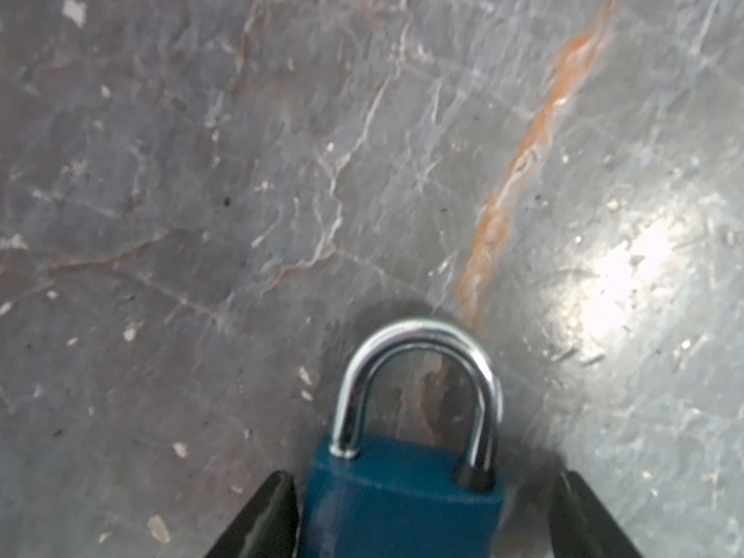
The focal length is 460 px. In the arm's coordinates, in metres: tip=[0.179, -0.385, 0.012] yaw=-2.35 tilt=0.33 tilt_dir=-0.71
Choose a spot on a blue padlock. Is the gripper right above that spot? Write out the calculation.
Blue padlock: at (395, 552)
Spot straight below the gripper: (415, 504)
Error right in the image ≈ -0.003 m
Error up in the image ≈ 0.000 m
Image right, in the arm's axes = (cos(yaw), sin(yaw)) = (cos(-2.35), sin(-2.35)) = (-0.703, -0.711)
Image up, in the arm's axes = (-sin(yaw), cos(yaw)) = (0.711, -0.703)
Move = error right × image right + error up × image up = -0.003 × (-0.703, -0.711) + 0.000 × (0.711, -0.703) = (0.002, 0.002) m
Target = tip + move = (0.179, -0.385) + (0.002, 0.002) = (0.181, -0.383) m
Distance to move = √(0.002² + 0.002²) = 0.003 m
Lined up (within 0.02 m)? 0.003 < 0.02, so yes
